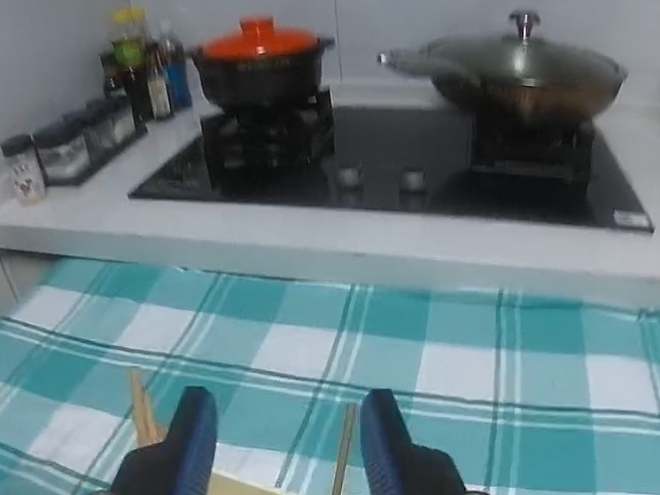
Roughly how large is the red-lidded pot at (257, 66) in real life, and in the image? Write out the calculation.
Actual size ≈ 20.1 cm
Edges: (196, 68), (322, 54)
Size in pixels = √((322 - 196)² + (68 - 54)²) = 127 px
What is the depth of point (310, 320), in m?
0.602
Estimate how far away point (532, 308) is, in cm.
56.8
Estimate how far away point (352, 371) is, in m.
0.534
